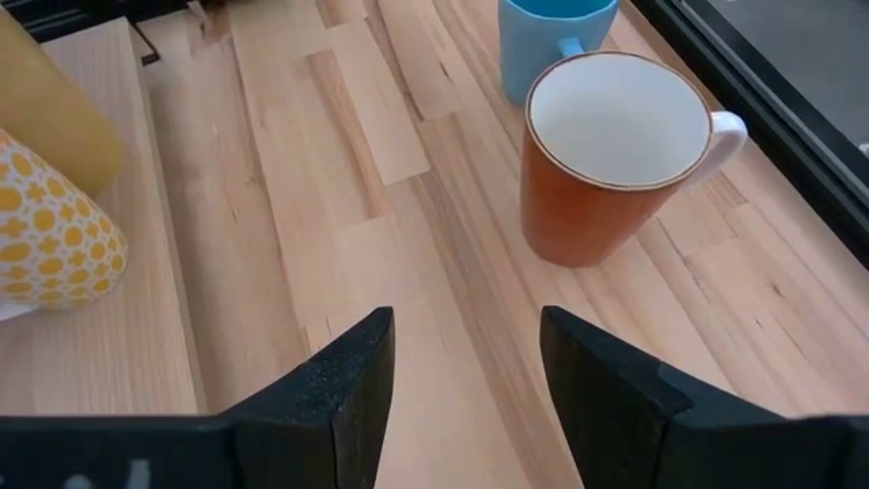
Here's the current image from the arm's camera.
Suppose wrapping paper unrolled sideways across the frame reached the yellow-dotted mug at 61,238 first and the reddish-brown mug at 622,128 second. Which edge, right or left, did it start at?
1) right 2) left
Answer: 2
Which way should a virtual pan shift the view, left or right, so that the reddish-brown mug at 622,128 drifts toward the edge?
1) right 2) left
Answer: 2
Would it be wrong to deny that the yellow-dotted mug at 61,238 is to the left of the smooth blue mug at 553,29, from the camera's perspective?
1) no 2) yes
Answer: 2
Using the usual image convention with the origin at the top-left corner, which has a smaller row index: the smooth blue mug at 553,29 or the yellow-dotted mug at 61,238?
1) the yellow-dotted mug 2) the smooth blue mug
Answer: 2
